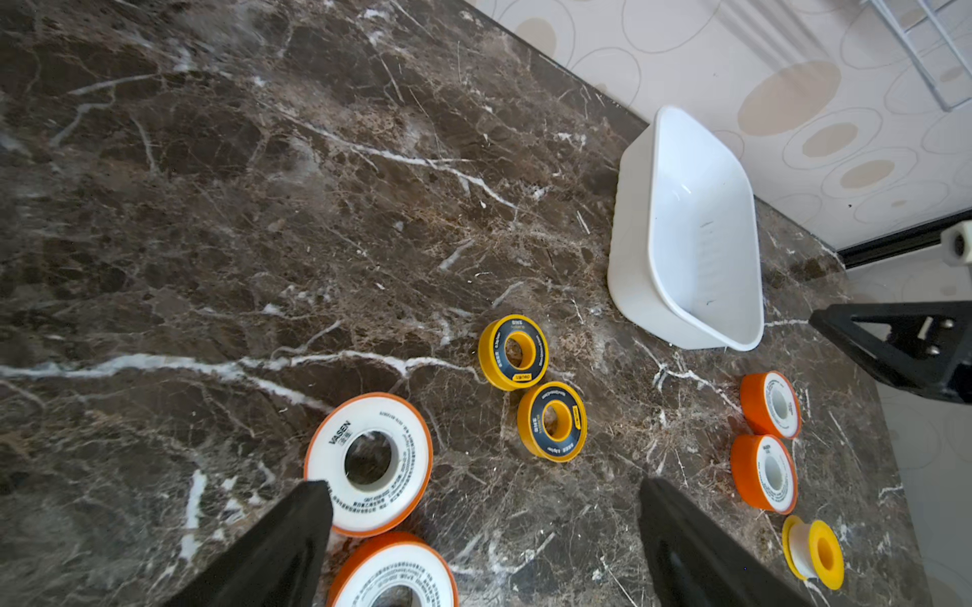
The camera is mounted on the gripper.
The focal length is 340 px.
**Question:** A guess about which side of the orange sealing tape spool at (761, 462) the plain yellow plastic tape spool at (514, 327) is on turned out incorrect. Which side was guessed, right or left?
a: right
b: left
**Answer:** a

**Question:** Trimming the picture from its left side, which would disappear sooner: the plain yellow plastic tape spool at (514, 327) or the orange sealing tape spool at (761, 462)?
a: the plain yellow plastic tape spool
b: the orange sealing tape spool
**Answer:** a

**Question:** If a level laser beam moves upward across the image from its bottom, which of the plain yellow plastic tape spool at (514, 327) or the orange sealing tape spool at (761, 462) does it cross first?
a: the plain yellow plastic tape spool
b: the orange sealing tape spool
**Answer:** b

